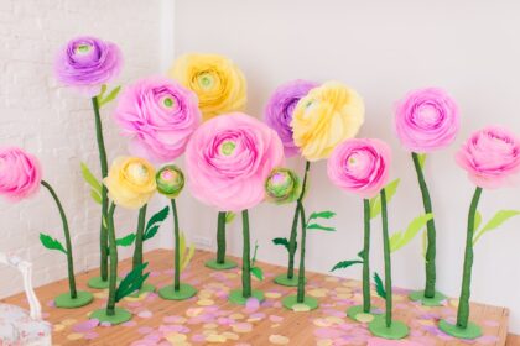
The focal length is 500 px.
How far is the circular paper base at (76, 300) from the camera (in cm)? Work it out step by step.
Edge pixels: (53, 302), (93, 296)
Physical size ≈ 23.3 cm
Apparent size = √((93 - 53)² + (302 - 296)²) = 40 px
Distance = focal length · physical size / apparent size = 500 · 23.3 / 40 = 291.2 cm
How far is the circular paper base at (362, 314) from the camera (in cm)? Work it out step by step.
Edge pixels: (346, 313), (380, 310)
Physical size ≈ 21.2 cm
Apparent size = √((380 - 346)² + (313 - 310)²) = 34 px
Distance = focal length · physical size / apparent size = 500 · 21.2 / 34 = 311.8 cm
